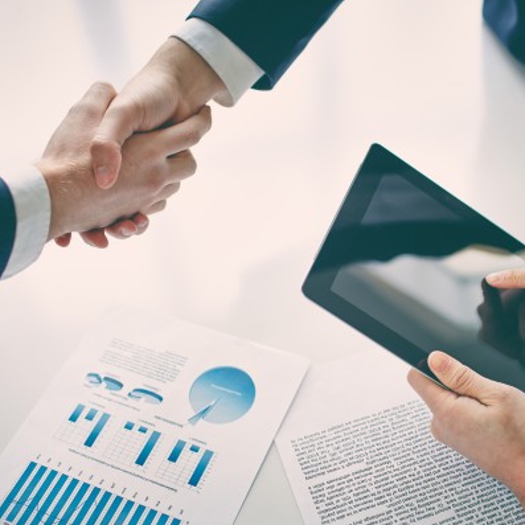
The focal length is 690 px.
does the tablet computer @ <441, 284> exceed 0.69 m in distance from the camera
No
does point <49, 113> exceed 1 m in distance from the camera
No
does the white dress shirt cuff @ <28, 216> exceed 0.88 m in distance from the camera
No
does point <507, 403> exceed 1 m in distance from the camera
No
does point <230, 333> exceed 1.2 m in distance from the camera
No
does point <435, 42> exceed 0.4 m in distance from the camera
Yes
